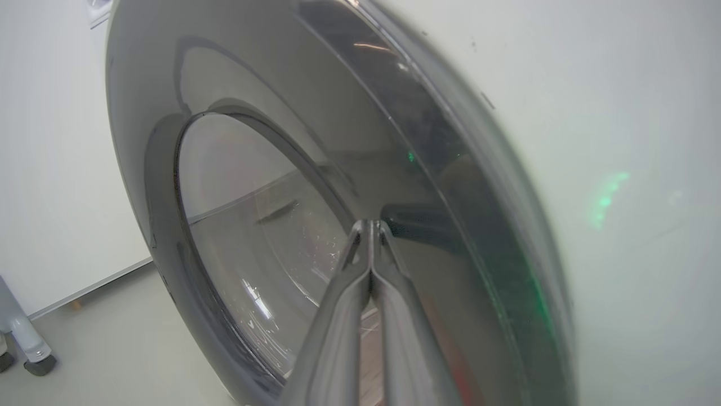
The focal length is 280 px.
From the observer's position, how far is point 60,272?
0.768 m

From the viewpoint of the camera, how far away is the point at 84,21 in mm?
672

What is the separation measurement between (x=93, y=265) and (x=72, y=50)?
61.8 cm

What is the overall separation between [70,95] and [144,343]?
68.2 centimetres

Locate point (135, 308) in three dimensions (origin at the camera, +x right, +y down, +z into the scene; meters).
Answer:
(-0.668, 0.315, 0.802)

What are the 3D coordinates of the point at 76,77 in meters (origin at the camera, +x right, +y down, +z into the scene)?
(-0.753, -0.331, 0.695)

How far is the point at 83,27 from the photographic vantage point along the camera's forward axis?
67.5cm

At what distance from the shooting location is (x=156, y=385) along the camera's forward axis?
598mm

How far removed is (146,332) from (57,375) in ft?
0.637

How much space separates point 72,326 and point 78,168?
1.460 feet

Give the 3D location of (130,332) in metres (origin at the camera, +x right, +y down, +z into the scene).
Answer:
(-0.618, 0.353, 0.723)

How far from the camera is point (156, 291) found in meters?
0.870

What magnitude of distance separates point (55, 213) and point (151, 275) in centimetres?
32.7

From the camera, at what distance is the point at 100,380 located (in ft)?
1.967

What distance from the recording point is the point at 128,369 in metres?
0.629

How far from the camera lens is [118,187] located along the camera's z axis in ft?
2.733

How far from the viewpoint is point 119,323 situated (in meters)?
0.750
